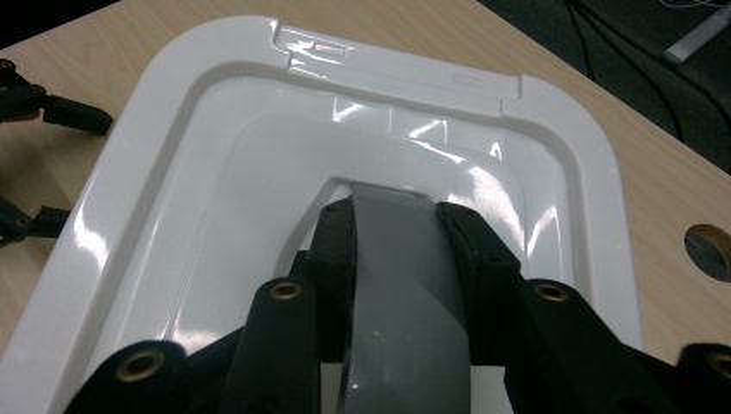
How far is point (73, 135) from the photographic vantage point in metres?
0.29

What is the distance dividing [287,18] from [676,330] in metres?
0.43

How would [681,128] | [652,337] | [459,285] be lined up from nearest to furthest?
[459,285]
[652,337]
[681,128]

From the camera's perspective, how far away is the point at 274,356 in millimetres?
55

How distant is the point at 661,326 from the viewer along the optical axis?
0.27 m

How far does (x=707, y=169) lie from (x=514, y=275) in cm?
38.9

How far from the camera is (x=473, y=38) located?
0.39m

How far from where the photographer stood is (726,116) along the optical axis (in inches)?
48.29

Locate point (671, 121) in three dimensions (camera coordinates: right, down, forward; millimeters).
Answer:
(989, -274, 1199)

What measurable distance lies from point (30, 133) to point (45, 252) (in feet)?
0.35

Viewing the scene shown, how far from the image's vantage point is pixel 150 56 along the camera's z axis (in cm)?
34.8

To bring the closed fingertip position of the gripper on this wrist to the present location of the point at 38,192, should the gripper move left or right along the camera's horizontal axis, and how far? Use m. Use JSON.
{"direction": "left", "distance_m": 0.245}

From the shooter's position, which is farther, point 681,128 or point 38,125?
point 681,128

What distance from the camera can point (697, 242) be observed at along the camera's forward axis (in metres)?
0.32

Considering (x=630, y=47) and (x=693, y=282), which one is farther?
(x=630, y=47)

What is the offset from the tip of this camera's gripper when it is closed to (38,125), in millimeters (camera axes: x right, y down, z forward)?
(-267, -71, 182)

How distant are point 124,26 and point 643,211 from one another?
499 millimetres

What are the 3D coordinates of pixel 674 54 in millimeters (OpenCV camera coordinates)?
(1076, -529, 1292)

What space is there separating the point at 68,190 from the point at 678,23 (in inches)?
76.25

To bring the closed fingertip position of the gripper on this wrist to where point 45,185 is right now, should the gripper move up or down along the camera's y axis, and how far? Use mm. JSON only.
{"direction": "up", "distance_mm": 22}

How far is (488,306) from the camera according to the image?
0.250 ft

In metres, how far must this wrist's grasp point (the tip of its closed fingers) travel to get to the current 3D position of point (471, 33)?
0.35

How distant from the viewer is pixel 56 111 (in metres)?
0.27

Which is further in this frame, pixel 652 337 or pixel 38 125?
pixel 38 125

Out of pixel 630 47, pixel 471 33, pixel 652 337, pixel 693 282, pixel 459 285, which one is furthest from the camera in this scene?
pixel 630 47

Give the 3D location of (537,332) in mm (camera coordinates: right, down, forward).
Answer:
(29, 21, 62)

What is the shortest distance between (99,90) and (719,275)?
1.791ft
